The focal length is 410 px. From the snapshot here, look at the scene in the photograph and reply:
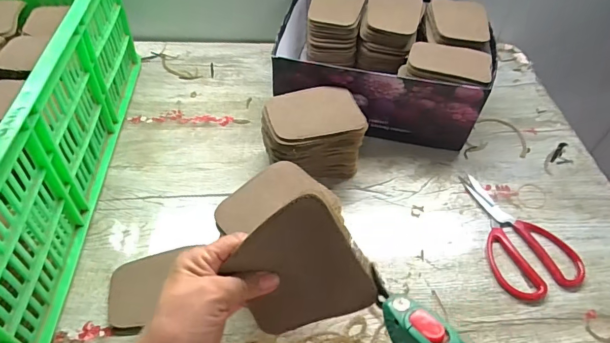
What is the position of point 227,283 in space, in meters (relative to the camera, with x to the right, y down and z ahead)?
(-0.057, 0.082, 0.298)

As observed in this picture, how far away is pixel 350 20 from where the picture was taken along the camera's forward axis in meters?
0.68

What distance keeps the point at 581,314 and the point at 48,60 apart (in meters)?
0.65

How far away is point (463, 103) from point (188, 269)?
1.463ft

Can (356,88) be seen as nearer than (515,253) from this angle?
No

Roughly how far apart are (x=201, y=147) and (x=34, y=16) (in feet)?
1.19

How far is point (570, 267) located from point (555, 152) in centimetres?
22.2

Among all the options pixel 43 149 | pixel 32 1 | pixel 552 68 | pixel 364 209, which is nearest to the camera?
pixel 43 149

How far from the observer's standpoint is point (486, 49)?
63.8 centimetres

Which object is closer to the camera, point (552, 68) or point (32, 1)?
point (32, 1)

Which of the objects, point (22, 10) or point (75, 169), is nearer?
point (75, 169)

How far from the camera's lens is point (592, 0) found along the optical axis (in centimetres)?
92.5

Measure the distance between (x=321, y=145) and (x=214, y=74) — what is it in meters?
0.33

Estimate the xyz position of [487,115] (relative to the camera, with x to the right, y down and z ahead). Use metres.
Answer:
(0.316, -0.096, 0.702)

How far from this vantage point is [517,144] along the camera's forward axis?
657 mm

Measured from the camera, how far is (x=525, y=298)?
478mm

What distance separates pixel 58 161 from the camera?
0.44 m

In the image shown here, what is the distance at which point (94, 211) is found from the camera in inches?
20.87

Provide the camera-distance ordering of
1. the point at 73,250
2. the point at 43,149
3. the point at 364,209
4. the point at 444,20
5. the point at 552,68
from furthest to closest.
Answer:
the point at 552,68
the point at 444,20
the point at 364,209
the point at 73,250
the point at 43,149

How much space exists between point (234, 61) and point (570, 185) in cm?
60.5

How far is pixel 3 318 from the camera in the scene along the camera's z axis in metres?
0.36

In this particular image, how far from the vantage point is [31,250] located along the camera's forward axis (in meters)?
0.40

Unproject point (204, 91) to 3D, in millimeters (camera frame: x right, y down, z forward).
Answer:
(-177, -142, 719)
